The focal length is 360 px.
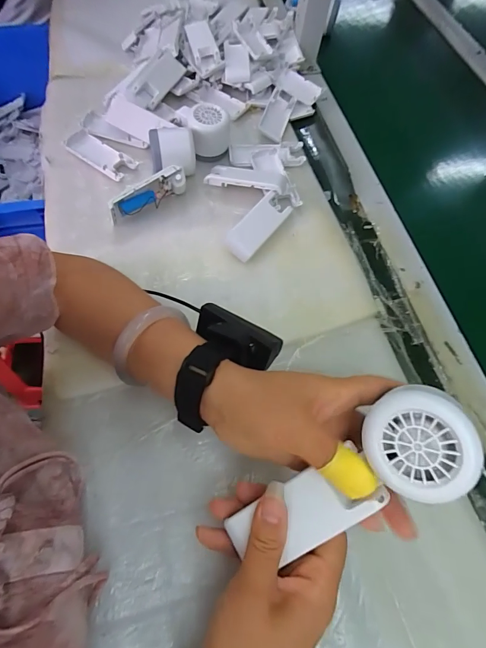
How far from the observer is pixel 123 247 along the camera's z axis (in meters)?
0.417

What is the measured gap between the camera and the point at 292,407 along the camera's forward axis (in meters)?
0.222

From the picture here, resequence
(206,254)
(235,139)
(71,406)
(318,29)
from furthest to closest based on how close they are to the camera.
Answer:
(318,29)
(235,139)
(206,254)
(71,406)

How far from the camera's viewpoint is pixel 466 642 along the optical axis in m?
0.292

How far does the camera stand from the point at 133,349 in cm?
27.3

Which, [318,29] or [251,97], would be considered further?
[318,29]

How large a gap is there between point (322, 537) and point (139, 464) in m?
0.172

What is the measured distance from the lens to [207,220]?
0.435m

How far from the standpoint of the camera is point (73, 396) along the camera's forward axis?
34.0cm

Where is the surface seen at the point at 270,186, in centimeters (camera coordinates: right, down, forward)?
(3.4, -17.3, 43.8)

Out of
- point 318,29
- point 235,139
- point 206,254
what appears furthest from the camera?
point 318,29

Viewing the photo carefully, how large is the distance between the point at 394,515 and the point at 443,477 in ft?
0.170

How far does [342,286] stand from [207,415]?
23.2 cm

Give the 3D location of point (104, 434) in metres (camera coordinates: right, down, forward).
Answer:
(-0.128, 0.100, 0.329)

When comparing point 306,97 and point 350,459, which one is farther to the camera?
point 306,97

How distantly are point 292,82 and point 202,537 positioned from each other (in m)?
0.612

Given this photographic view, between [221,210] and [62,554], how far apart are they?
1.213 ft

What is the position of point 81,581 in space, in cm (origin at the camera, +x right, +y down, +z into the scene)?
(-11.3, 17.6, 25.4)

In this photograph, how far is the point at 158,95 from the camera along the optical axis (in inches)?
19.37

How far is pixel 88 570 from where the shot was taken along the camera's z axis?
0.262 metres

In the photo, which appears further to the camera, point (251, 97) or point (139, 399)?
point (251, 97)

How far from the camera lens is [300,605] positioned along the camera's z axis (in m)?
0.215

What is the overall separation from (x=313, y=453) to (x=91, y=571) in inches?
7.29
